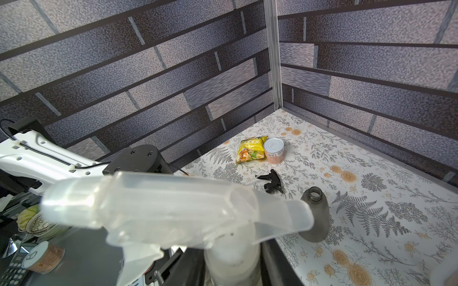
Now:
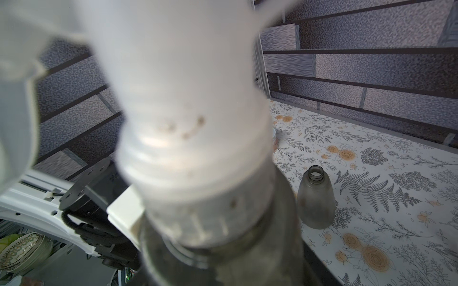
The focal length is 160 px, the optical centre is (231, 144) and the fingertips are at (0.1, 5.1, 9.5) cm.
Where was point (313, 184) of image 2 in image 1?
[312, 203]
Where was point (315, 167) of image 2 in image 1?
[315, 188]
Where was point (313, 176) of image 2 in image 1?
[312, 196]
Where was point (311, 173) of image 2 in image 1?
[311, 193]
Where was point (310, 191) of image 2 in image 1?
[308, 208]
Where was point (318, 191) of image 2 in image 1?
[316, 209]
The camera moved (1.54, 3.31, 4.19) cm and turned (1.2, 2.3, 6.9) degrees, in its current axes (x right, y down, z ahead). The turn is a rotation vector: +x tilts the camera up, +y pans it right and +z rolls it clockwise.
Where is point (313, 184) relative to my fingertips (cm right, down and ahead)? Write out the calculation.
Match in image 1: (312, 203)
Lens distortion: small, but non-square pixels can throw off triangulation
Estimated depth: about 30.4 cm
Right of the camera: about 15.7 cm
Down from the camera: about 7.2 cm
Offset = (right, down, depth) - fingertips = (15.7, 7.2, 30.4) - (0.1, 5.1, 9.5) = (15.6, 2.1, 20.9) cm
Would the fingertips close on that exact spot? no
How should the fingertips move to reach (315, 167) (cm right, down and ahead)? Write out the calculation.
Match in image 1: (315, 188)
Lens distortion: small, but non-square pixels can throw off triangulation
Estimated depth: about 30.7 cm
Right of the camera: about 16.1 cm
Down from the camera: about 4.1 cm
Offset = (right, down, depth) - fingertips = (16.1, 4.1, 30.7) - (0.1, 5.1, 9.5) = (16.0, -1.0, 21.2) cm
Would the fingertips close on that exact spot? no
